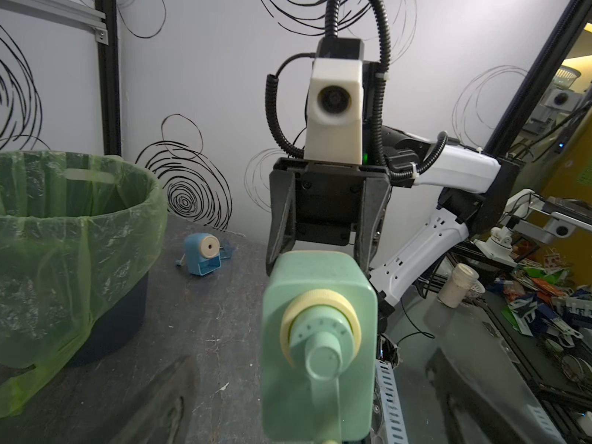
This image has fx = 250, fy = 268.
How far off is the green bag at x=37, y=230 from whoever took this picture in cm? About 26.2 cm
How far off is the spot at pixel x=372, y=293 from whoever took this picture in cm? About 11.1 cm
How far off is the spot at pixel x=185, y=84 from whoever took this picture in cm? About 68.4 cm
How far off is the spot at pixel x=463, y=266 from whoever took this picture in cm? About 72.7 cm
